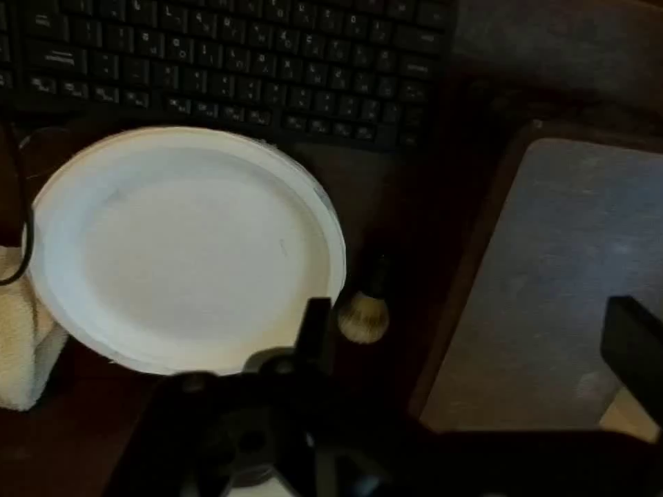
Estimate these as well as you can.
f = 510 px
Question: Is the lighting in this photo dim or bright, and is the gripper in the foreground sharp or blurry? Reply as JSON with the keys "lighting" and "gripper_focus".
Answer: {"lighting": "dim", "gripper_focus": "blurry"}

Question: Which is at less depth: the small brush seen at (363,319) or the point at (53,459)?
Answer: The small brush seen at (363,319).

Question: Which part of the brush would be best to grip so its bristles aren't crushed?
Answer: its dark handle

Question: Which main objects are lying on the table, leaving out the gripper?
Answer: keyboard, white plate, brush, grey board with dark border, pale cloth, black cable

